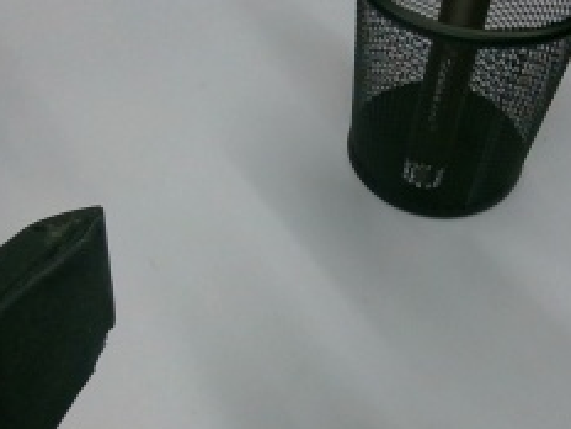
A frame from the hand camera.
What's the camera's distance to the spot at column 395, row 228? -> 23.5 cm
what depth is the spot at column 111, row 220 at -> 24.7 cm
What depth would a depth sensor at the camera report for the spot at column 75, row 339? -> 7.7 cm
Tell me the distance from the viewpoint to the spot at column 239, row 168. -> 25.9 cm
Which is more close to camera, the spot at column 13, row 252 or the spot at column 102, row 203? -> the spot at column 13, row 252
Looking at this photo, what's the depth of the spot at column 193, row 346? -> 21.0 cm
